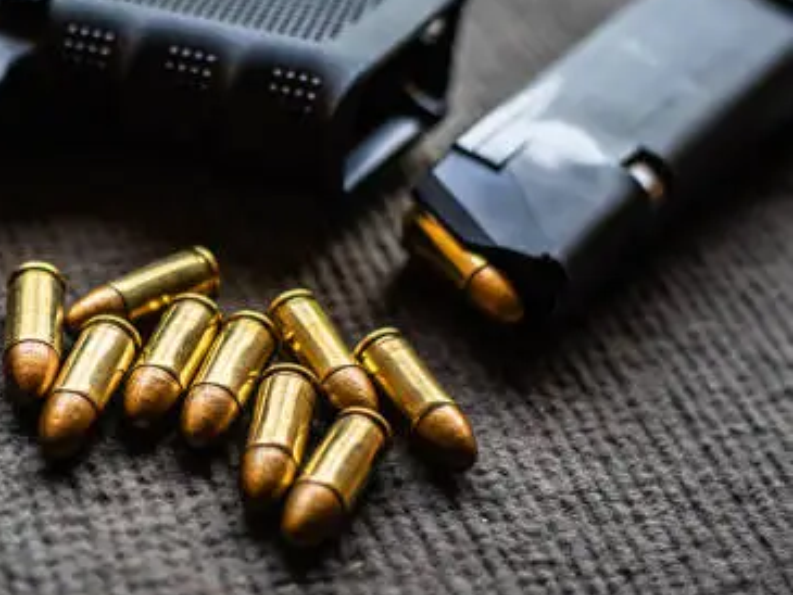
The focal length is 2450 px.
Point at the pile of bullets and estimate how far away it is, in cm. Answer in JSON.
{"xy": [227, 383], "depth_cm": 42.5}
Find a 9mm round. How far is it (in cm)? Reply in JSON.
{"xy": [277, 435], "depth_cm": 41.7}
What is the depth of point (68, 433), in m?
0.416
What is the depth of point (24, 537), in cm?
40.9
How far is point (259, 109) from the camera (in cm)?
45.0
